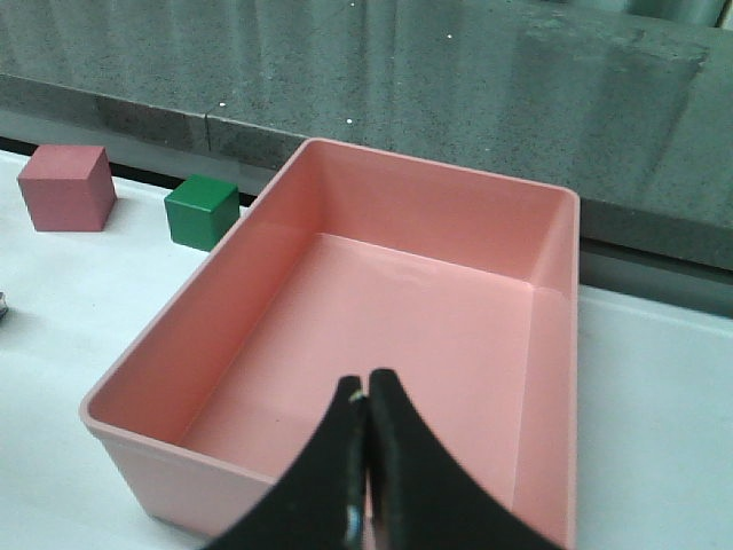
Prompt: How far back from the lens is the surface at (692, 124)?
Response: That's 61.6 centimeters.

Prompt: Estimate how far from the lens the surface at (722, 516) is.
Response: It's roughly 36.7 centimeters from the lens.

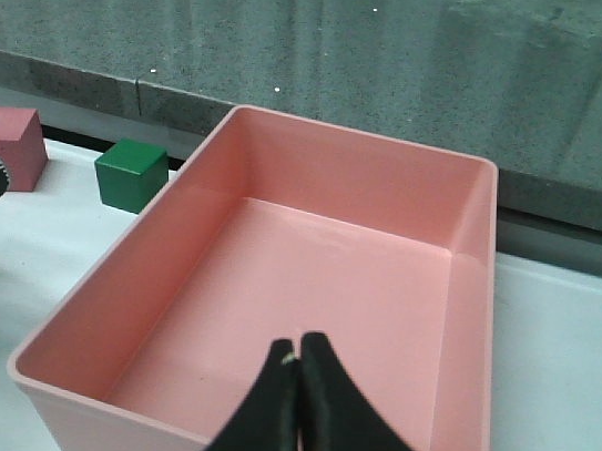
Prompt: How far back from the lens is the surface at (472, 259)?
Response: That's 42.9 centimeters.

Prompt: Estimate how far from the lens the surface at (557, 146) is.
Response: It's roughly 52.4 centimeters from the lens.

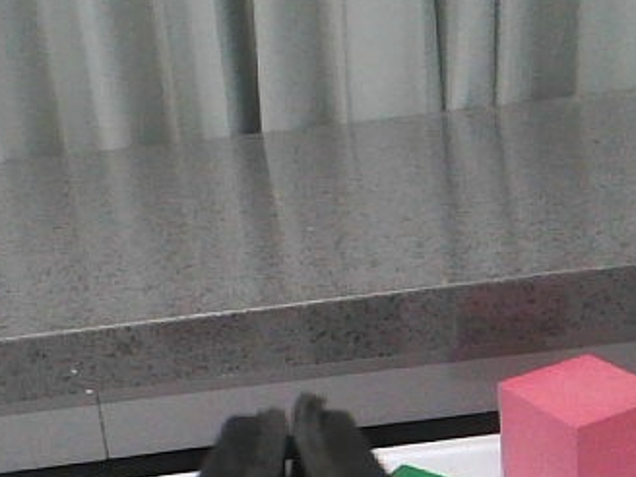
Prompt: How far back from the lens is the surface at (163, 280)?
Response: That's 60.8 centimeters.

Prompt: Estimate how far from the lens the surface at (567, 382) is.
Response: It's roughly 49.0 centimeters from the lens.

